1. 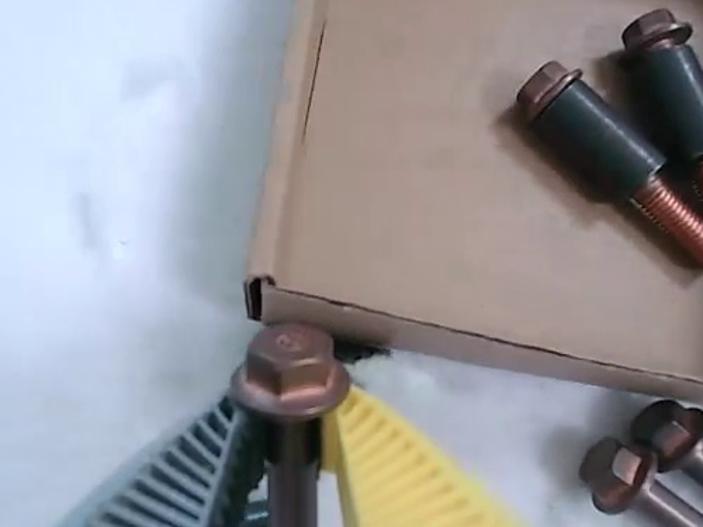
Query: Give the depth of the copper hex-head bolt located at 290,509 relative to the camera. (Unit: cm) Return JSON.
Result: {"value_cm": 11.5}
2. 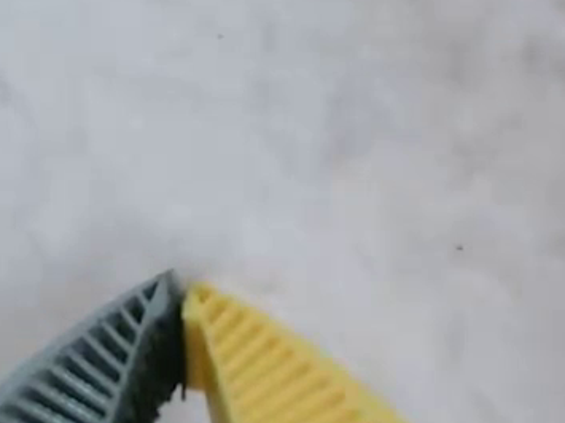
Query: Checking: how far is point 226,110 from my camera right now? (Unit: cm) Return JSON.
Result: {"value_cm": 16.7}
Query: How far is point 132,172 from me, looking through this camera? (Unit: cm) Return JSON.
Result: {"value_cm": 16.5}
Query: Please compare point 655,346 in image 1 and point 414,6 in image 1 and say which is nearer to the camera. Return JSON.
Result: {"value": "point 655,346 in image 1"}
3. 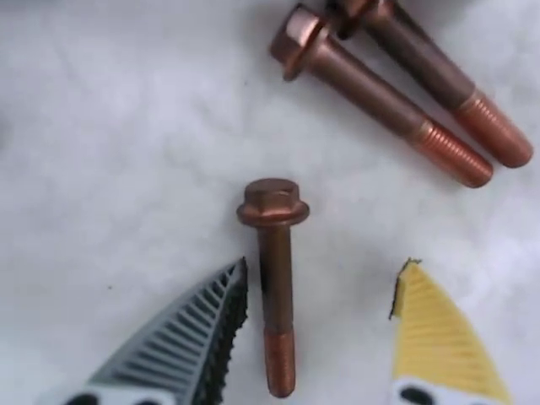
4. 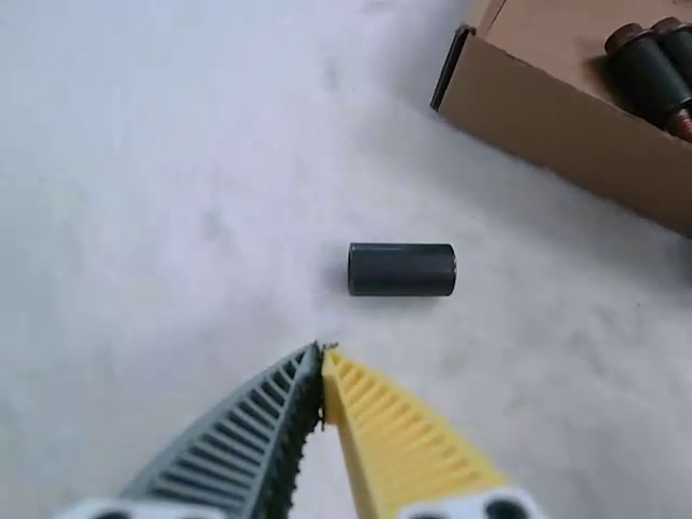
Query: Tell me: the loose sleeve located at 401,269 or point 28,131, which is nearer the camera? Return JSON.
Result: {"value": "loose sleeve located at 401,269"}
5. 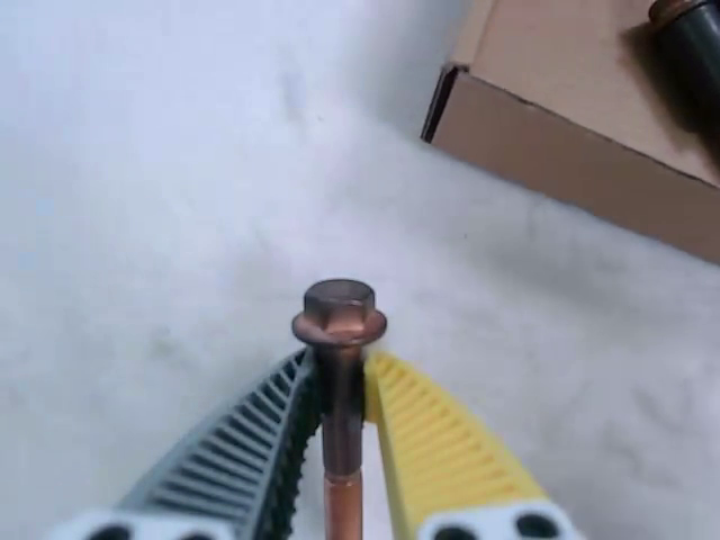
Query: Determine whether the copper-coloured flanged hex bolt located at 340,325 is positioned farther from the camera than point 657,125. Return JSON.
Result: {"value": false}
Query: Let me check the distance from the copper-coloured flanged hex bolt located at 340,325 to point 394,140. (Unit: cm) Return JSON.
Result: {"value_cm": 8.1}
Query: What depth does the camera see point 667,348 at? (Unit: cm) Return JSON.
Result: {"value_cm": 15.3}
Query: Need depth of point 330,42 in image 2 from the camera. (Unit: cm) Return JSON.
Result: {"value_cm": 16.9}
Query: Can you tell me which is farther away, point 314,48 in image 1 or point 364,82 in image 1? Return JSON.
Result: {"value": "point 364,82 in image 1"}
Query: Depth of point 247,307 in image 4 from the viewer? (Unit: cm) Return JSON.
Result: {"value_cm": 16.3}
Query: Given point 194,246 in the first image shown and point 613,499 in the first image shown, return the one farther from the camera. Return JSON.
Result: {"value": "point 194,246 in the first image shown"}
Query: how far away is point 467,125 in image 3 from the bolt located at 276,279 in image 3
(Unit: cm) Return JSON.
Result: {"value_cm": 7.0}
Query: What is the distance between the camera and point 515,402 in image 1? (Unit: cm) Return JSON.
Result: {"value_cm": 17.9}
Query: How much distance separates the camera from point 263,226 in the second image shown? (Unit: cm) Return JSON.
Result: {"value_cm": 16.0}
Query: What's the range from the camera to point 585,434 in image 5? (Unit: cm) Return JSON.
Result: {"value_cm": 14.8}
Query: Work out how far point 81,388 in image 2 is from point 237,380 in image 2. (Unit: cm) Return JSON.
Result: {"value_cm": 2.2}
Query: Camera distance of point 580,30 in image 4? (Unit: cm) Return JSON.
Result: {"value_cm": 22.2}
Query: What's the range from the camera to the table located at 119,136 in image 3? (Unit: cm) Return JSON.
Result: {"value_cm": 11.1}
